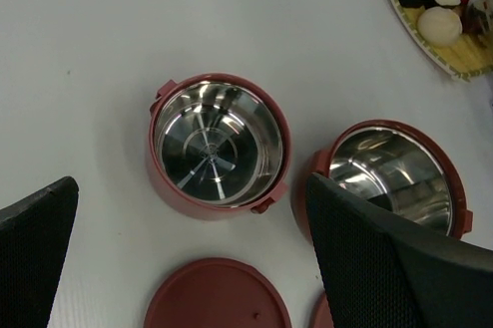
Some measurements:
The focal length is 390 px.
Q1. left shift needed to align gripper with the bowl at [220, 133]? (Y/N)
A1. N.

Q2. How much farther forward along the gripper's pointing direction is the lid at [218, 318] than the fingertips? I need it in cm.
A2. Approximately 2.4 centimetres.

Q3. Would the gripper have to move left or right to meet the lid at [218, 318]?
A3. Right.

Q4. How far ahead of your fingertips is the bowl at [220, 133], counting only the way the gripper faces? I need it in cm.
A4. Approximately 20.0 centimetres.

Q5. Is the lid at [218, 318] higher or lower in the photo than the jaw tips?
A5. Lower.

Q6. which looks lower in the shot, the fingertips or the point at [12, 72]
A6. The fingertips.

